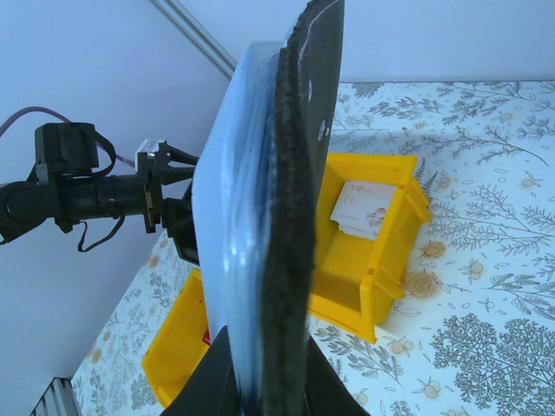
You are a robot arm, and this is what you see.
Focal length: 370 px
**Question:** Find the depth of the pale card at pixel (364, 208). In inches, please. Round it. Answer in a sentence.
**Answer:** The camera sees the pale card at pixel (364, 208) at a depth of 17 inches.

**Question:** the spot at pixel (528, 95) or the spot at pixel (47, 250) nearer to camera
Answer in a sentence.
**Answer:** In the comparison between the spot at pixel (528, 95) and the spot at pixel (47, 250), the closer to the camera is the spot at pixel (528, 95).

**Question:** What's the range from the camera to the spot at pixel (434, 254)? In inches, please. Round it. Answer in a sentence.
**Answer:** From the viewpoint of this photo, the spot at pixel (434, 254) is 15 inches away.

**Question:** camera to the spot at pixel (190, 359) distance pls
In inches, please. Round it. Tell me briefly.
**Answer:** The spot at pixel (190, 359) sits 20 inches from the camera.

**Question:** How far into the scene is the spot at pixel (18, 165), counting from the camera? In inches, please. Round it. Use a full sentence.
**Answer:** The distance from the camera to the spot at pixel (18, 165) comes out to 23 inches.

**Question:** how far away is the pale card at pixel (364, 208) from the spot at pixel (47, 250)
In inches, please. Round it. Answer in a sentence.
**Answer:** The actual distance between the spot at pixel (47, 250) and the pale card at pixel (364, 208) is close to 22 inches.

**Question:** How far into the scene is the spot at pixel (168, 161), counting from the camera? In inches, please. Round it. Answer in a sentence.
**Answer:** The picture puts the spot at pixel (168, 161) at a depth of 19 inches.

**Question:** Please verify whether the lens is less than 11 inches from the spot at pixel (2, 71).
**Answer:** no

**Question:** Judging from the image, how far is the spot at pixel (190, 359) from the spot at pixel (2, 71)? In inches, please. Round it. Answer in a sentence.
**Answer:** Measured in 3D, the distance from the spot at pixel (190, 359) to the spot at pixel (2, 71) is 20 inches.

